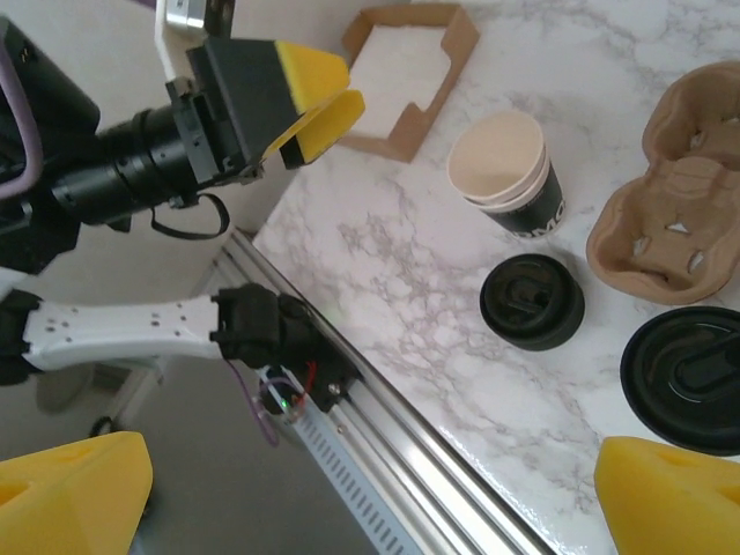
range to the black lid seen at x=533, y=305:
41 cm
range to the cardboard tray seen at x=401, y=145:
60 cm
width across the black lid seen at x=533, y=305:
9 cm
